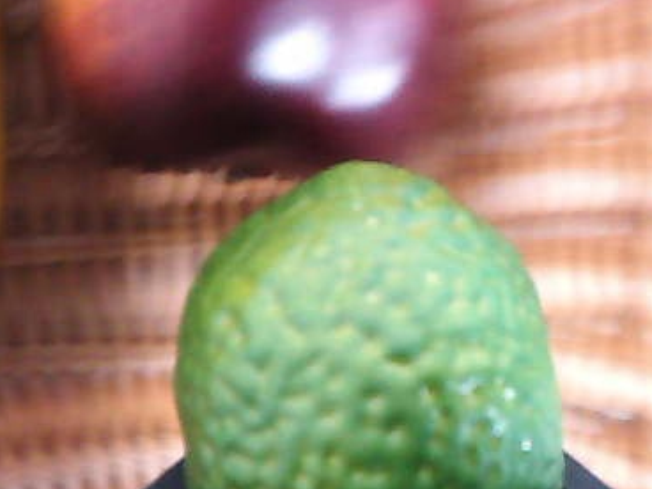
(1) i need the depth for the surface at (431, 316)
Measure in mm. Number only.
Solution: 79
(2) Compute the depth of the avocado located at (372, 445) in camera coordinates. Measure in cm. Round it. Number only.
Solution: 8
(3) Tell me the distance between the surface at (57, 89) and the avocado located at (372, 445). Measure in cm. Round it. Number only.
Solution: 11
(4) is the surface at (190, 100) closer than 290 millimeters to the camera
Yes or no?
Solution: Yes.
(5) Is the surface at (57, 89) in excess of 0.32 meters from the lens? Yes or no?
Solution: No.
